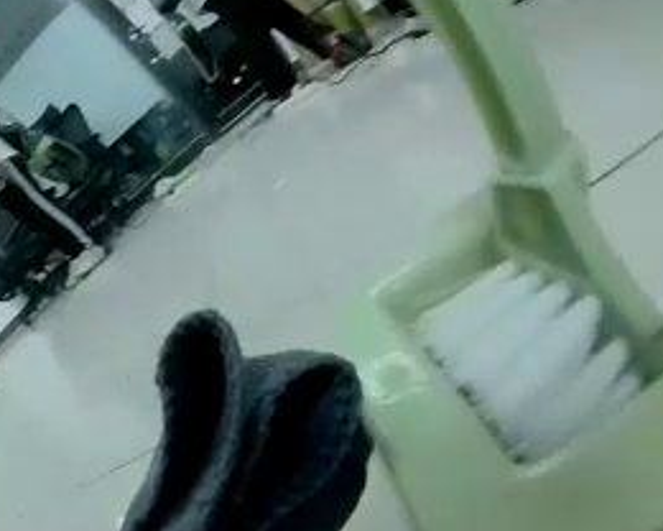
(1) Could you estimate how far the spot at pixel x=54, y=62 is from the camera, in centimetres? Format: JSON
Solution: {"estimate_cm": 264.0}
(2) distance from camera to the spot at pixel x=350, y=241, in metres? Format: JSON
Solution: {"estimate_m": 0.389}
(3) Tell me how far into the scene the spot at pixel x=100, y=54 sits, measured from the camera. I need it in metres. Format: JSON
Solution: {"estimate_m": 2.742}
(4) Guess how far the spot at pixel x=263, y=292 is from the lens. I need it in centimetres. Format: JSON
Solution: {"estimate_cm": 40.5}
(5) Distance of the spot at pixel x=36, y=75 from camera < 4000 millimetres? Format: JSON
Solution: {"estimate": true}
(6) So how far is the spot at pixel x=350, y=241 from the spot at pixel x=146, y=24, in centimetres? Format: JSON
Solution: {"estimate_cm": 335.5}
